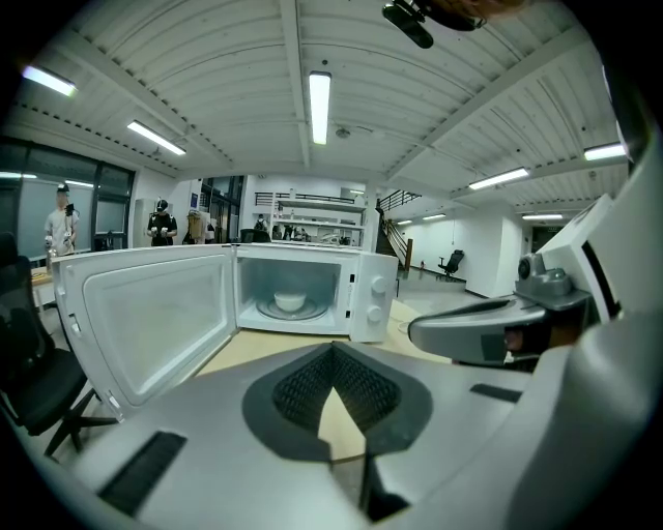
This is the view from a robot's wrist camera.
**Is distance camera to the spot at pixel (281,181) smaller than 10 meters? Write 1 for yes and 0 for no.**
1

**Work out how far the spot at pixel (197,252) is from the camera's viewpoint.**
Maybe 0.25 meters.

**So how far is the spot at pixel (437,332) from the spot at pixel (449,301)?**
Estimated: 4.12 meters.

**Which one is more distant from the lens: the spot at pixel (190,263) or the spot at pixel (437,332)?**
The spot at pixel (190,263) is more distant.

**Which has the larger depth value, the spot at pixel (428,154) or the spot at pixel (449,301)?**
The spot at pixel (449,301) is the farther one.

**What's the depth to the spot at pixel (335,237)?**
Close to 3.30 meters.

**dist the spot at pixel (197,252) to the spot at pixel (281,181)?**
Somewhere around 5.61 meters.

